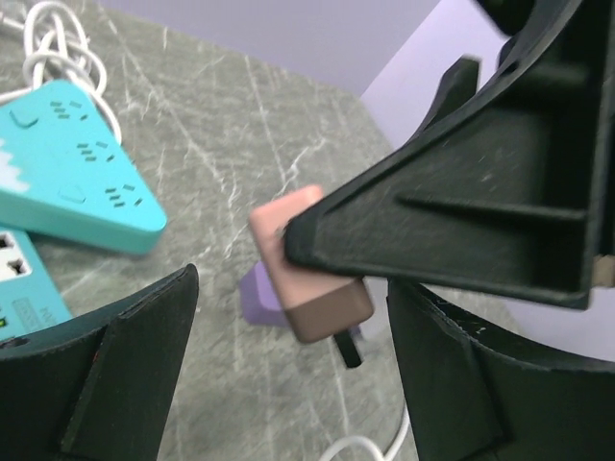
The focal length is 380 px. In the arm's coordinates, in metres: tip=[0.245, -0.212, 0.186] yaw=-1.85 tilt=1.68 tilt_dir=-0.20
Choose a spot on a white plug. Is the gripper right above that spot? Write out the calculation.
White plug: pixel (22, 269)
Going straight down, the gripper lands at: (291, 277)
Error right in the picture ~ -0.104 m
Error up in the picture ~ 0.050 m
Picture right, in the arm's axes = (cos(yaw), sin(yaw)) = (cos(-1.85), sin(-1.85)) = (-0.276, -0.961)
Picture up, in the arm's axes = (-sin(yaw), cos(yaw)) = (0.961, -0.276)
Move = error right * picture right + error up * picture up = -0.104 * (-0.276, -0.961) + 0.050 * (0.961, -0.276) = (0.077, 0.086) m
Target = tip + move = (0.245, -0.212) + (0.077, 0.086) = (0.322, -0.126) m
Distance to move = sqrt(0.077**2 + 0.086**2) = 0.115 m
Lined up (within 0.02 m)? 0.115 >= 0.02, so no
